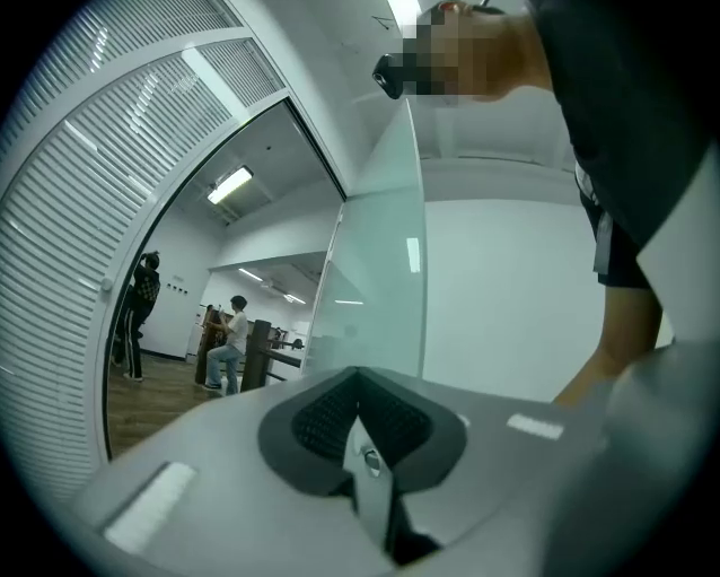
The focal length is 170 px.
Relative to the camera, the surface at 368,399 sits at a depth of 3.8 inches.
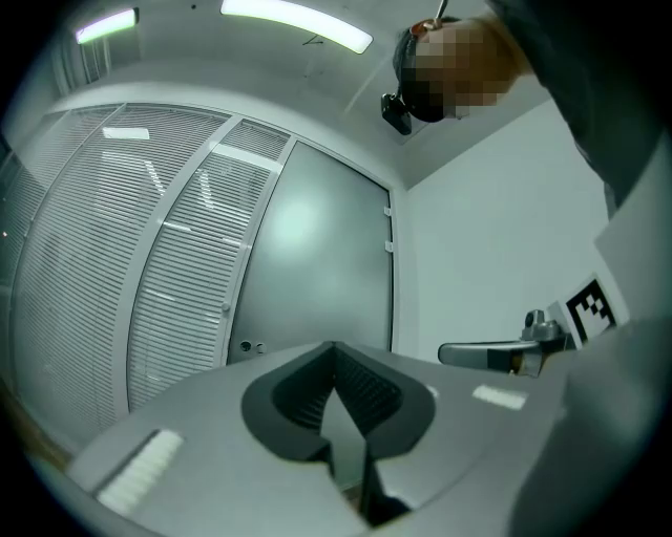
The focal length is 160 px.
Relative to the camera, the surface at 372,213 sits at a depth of 43.2 inches.
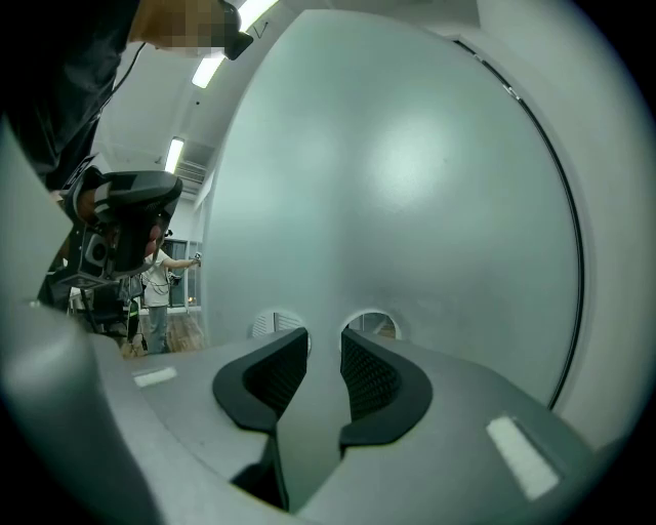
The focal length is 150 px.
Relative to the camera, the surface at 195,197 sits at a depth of 115.5 inches.
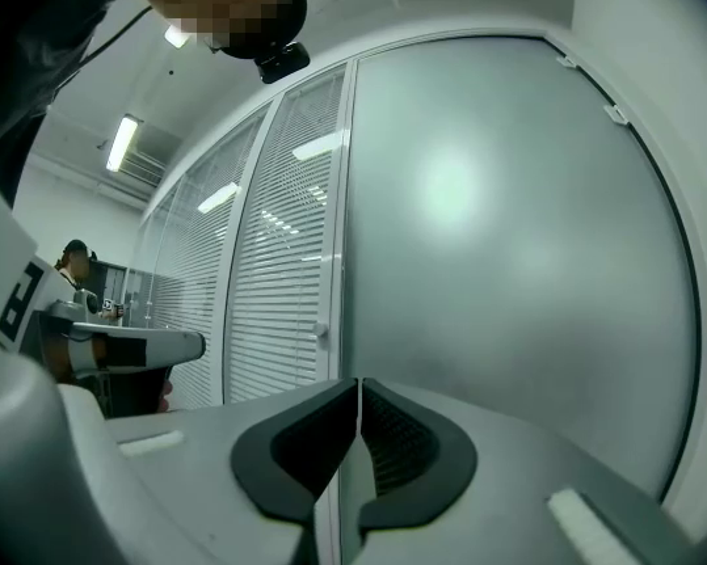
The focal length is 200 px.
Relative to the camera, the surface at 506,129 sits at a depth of 12.8 inches.
